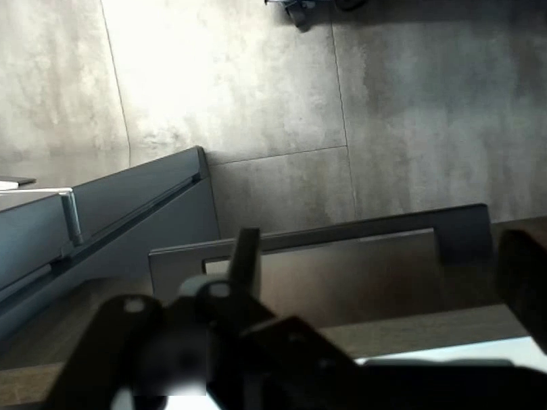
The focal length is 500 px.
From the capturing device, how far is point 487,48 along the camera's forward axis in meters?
1.00

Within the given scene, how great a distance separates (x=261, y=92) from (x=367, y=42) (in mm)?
240

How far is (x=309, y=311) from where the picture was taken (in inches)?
11.14

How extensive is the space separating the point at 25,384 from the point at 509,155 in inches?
40.29

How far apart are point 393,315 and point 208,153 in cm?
84.9

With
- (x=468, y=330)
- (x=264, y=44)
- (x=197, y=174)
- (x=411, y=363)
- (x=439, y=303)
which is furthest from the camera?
(x=264, y=44)

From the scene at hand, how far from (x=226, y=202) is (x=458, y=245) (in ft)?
2.65

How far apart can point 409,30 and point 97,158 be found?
0.71m

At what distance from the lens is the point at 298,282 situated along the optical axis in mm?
301

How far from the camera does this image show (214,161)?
3.504ft

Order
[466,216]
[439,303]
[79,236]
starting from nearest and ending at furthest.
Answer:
[439,303]
[466,216]
[79,236]

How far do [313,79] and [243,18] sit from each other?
0.616ft

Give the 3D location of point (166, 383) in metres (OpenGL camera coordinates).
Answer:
(-0.025, -0.041, -0.115)

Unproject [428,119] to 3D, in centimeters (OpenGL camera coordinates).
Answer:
(32.6, 17.9, -103.4)

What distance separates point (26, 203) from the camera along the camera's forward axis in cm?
36.4

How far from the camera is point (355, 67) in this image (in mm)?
1021

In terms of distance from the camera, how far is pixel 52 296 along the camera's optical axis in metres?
0.37

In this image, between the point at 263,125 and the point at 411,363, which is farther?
the point at 263,125

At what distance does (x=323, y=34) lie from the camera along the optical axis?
101.1cm

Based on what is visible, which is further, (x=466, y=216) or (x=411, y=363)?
(x=466, y=216)

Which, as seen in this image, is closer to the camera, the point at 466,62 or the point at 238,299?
the point at 238,299

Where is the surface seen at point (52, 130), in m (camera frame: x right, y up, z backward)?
(-0.470, 0.159, -1.066)

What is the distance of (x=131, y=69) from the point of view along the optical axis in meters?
1.04
